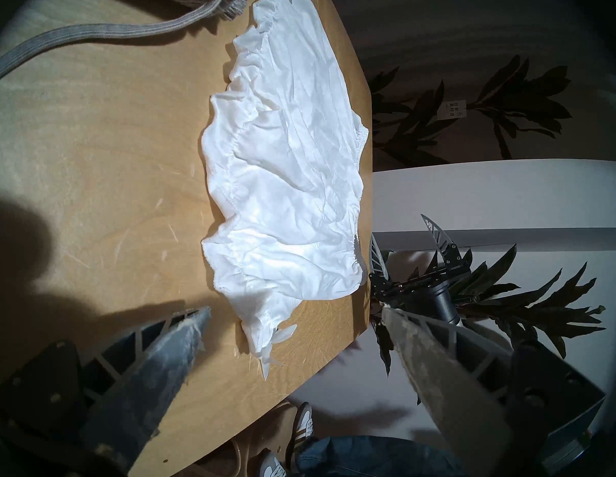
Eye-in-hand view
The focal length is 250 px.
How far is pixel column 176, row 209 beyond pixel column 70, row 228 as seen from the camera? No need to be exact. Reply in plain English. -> Roughly 0.05 metres.
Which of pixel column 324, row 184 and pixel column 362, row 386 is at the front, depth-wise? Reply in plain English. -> Pixel column 324, row 184.
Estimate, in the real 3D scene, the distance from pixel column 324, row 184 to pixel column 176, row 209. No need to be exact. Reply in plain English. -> 0.20 metres
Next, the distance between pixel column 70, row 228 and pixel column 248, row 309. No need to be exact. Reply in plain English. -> My estimate is 0.11 metres.
